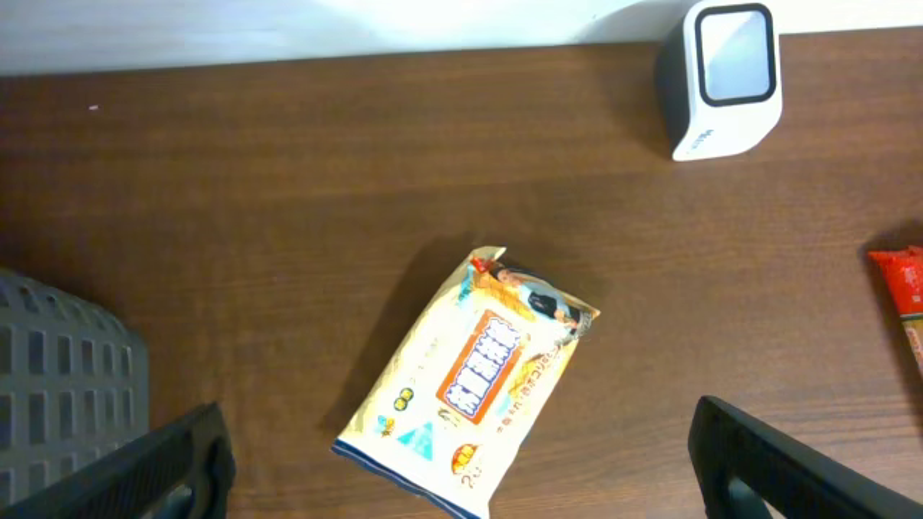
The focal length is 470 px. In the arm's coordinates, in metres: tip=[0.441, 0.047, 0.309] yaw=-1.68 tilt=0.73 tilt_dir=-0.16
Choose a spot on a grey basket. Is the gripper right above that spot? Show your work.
Grey basket: pixel (58, 366)
Spot straight below the gripper: (445, 399)
Gap right in the image ≈ -0.242 m
Gap up in the image ≈ 0.018 m
Image right, in the arm's axes = (cos(yaw), sin(yaw)) = (cos(-1.68), sin(-1.68)) = (-0.109, -0.994)
Image up, in the arm's axes = (-sin(yaw), cos(yaw)) = (0.994, -0.109)
Move = gap right × image right + gap up × image up = -0.242 × (-0.109, -0.994) + 0.018 × (0.994, -0.109) = (0.044, 0.239) m
Goal = tip + move = (0.441, 0.047) + (0.044, 0.239) = (0.485, 0.286) m
Distance to move = √(0.044² + 0.239²) = 0.243 m
Lined up (within 0.02 m)? 0.243 ≥ 0.02, so no
